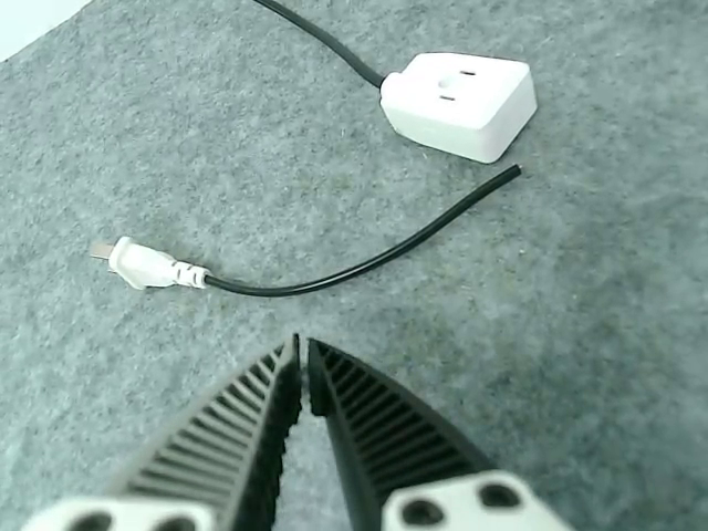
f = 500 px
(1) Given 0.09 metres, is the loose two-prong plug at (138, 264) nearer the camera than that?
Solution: No.
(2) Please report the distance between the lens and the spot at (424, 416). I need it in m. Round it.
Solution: Somewhere near 0.10 metres.
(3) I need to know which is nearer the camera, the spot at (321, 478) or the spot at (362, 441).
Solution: The spot at (362, 441) sits closer.
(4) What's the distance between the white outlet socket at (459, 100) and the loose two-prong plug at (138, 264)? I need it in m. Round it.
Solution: Best guess: 0.14 metres.
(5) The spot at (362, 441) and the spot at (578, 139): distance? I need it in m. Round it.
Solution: Around 0.13 metres.
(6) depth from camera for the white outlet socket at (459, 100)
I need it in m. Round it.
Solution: Maybe 0.17 metres.
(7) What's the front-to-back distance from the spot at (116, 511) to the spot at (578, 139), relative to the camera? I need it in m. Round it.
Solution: Approximately 0.09 metres.
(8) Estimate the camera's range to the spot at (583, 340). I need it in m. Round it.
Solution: I'd estimate 0.15 metres.
